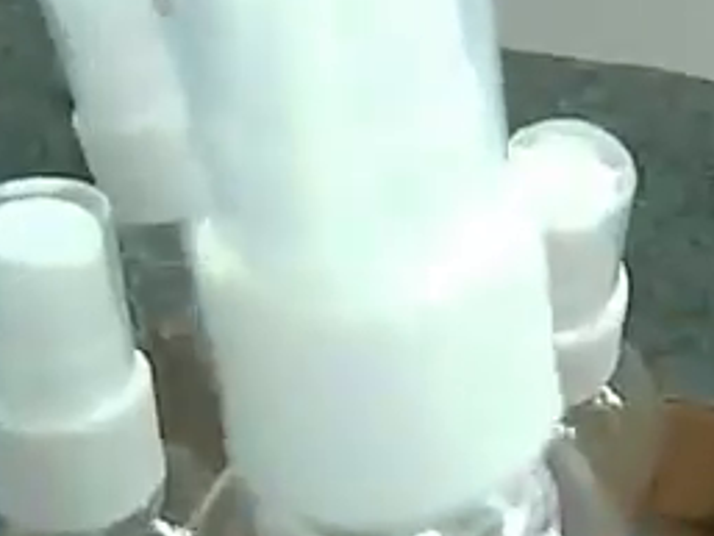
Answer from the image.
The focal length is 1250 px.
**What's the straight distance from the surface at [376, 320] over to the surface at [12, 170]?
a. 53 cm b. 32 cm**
b

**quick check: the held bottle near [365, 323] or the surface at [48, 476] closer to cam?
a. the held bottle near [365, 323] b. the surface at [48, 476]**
a

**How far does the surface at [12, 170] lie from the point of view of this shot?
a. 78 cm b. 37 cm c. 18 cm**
b

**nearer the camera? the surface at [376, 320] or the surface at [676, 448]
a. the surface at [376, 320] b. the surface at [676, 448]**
a

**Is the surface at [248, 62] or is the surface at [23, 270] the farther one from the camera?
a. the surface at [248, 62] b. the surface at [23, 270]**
b

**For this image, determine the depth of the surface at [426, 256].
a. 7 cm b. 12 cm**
a

